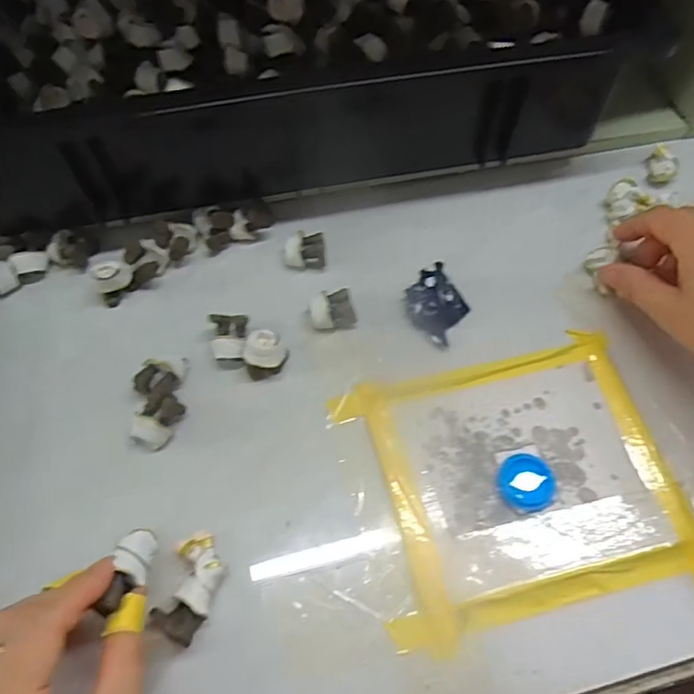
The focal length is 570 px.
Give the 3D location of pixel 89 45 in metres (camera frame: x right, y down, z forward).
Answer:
(-0.158, -0.185, 0.351)

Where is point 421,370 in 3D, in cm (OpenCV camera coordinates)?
(4.5, 1.4, 34.2)

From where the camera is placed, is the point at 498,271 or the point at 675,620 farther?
the point at 498,271

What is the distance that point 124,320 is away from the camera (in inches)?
14.13

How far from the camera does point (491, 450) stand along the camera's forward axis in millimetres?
314

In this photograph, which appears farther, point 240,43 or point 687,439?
point 240,43

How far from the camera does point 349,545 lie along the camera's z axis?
0.293 m

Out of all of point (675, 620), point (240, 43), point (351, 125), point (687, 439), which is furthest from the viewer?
point (351, 125)

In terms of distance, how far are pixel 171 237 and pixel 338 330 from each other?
5.05 inches

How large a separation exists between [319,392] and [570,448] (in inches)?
5.68

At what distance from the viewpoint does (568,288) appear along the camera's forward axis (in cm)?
37.3

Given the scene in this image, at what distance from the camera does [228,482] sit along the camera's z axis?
31.0cm

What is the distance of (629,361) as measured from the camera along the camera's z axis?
0.342 m

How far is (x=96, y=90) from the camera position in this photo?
1.079 feet

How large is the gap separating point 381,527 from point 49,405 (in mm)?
198

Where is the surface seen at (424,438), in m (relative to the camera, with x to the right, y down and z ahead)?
(0.043, 0.051, 0.319)

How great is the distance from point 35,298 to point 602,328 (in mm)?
360

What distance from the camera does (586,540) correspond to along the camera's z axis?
0.292 metres

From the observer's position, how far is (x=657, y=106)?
0.440 m

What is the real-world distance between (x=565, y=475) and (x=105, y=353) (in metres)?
0.274

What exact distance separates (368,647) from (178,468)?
13.5cm

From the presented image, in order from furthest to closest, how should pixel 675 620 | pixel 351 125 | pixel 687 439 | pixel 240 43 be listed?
1. pixel 351 125
2. pixel 240 43
3. pixel 687 439
4. pixel 675 620
